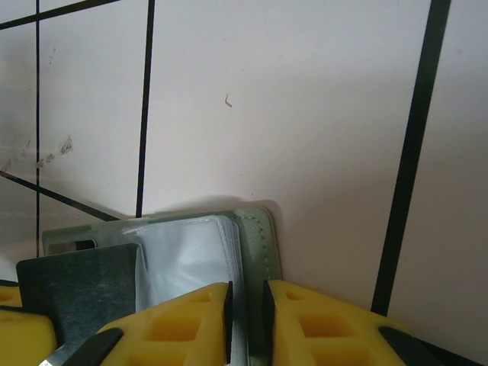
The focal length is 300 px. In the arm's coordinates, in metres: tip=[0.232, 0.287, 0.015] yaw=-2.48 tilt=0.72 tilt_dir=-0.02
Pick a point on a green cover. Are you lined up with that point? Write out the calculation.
Green cover: pixel (259, 229)
Spot straight below the gripper: (256, 293)
Error right in the image ≈ 0.001 m
Error up in the image ≈ 0.021 m
Image right, in the arm's axes = (cos(yaw), sin(yaw)) = (cos(-2.48), sin(-2.48)) = (-0.789, -0.614)
Image up, in the arm's axes = (-sin(yaw), cos(yaw)) = (0.614, -0.789)
Move = error right × image right + error up × image up = 0.001 × (-0.789, -0.614) + 0.021 × (0.614, -0.789) = (0.012, -0.017) m
New position = tip + move = (0.232, 0.287) + (0.012, -0.017) = (0.244, 0.270) m
Distance to move = √(0.012² + (-0.017)²) = 0.021 m
Lined up (within 0.02 m)? 0.021 ≥ 0.02, so no
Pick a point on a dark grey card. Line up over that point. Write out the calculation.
Dark grey card: pixel (80, 286)
Spot straight below the gripper: (256, 293)
Error right in the image ≈ -0.072 m
Error up in the image ≈ -0.006 m (as if seen from straight overhead; perspective puts the point's pixel above the landing spot)
Image right, in the arm's axes = (cos(yaw), sin(yaw)) = (cos(-2.48), sin(-2.48)) = (-0.789, -0.614)
Image up, in the arm's axes = (-sin(yaw), cos(yaw)) = (0.614, -0.789)
Move = error right × image right + error up × image up = -0.072 × (-0.789, -0.614) + (-0.006) × (0.614, -0.789) = (0.053, 0.049) m
New position = tip + move = (0.232, 0.287) + (0.053, 0.049) = (0.285, 0.336) m
Distance to move = √(0.053² + 0.049²) = 0.072 m
Lined up to begin with (within 0.02 m)? 0.072 ≥ 0.02, so no
